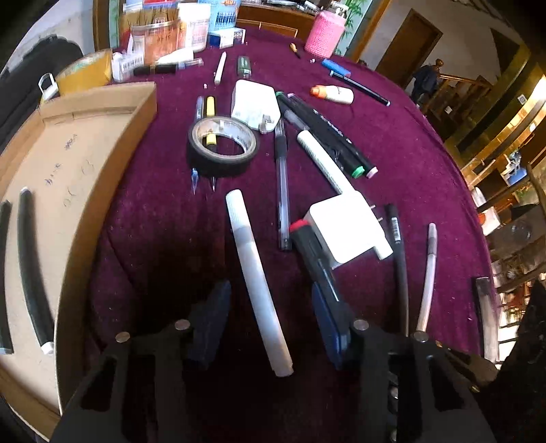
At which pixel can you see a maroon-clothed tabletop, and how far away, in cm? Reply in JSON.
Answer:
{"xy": [403, 143], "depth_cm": 29.0}

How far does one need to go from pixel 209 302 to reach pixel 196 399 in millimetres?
67

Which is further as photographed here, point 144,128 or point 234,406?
point 144,128

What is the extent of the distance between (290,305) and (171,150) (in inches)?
6.32

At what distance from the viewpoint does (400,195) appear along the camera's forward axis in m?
0.22

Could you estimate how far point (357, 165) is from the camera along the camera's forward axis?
19.3cm

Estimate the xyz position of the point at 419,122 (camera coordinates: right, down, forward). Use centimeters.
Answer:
(38.6, -28.0, 39.5)

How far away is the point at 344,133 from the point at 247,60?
211 millimetres

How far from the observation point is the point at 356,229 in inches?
5.53

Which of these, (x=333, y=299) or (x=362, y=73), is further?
(x=362, y=73)

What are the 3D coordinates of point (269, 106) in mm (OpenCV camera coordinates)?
(-3, -123, 184)

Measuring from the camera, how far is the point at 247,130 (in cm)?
16.4

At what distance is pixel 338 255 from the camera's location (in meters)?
0.13

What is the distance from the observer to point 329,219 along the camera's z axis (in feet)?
0.46

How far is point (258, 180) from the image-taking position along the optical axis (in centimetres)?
17.0

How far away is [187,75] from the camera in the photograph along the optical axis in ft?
0.75

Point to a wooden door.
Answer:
(405, 47)

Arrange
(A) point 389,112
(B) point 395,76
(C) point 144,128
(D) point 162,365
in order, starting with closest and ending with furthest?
(D) point 162,365 < (C) point 144,128 < (A) point 389,112 < (B) point 395,76

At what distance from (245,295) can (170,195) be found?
0.09 meters
